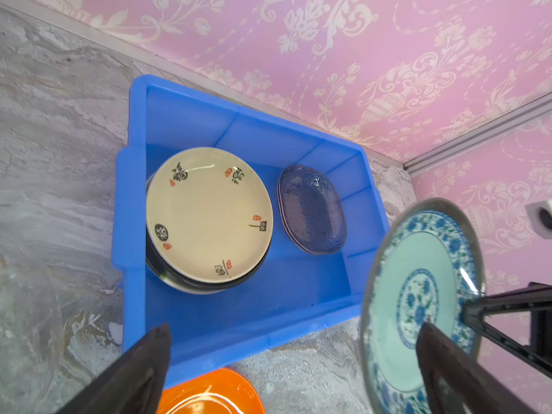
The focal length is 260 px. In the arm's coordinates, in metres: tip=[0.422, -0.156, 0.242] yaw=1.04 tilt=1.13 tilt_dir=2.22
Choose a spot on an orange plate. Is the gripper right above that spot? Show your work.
Orange plate: pixel (217, 398)
Going straight down, the gripper lands at: (138, 347)
Error right in the image ≈ 0.084 m
Error up in the image ≈ -0.044 m
Image right, in the arm's axes = (cos(yaw), sin(yaw)) = (cos(1.04), sin(1.04)) = (0.506, 0.862)
Image up, in the arm's axes = (-sin(yaw), cos(yaw)) = (-0.862, 0.506)
Move = error right × image right + error up × image up = 0.084 × (0.506, 0.862) + (-0.044) × (-0.862, 0.506) = (0.080, 0.050) m
Goal = tip + move = (0.422, -0.156) + (0.080, 0.050) = (0.502, -0.106) m
Length of the move = √(0.080² + 0.050²) = 0.094 m
Lined up (within 0.02 m)? 0.094 ≥ 0.02, so no
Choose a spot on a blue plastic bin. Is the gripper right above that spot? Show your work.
Blue plastic bin: pixel (302, 294)
Going straight down, the gripper lands at: (138, 347)
Error right in the image ≈ 0.201 m
Error up in the image ≈ 0.063 m
Image right, in the arm's axes = (cos(yaw), sin(yaw)) = (cos(1.04), sin(1.04)) = (0.506, 0.862)
Image up, in the arm's axes = (-sin(yaw), cos(yaw)) = (-0.862, 0.506)
Move = error right × image right + error up × image up = 0.201 × (0.506, 0.862) + 0.063 × (-0.862, 0.506) = (0.047, 0.205) m
Goal = tip + move = (0.422, -0.156) + (0.047, 0.205) = (0.469, 0.049) m
Length of the move = √(0.047² + 0.205²) = 0.210 m
Lined up (within 0.02 m)? 0.210 ≥ 0.02, so no
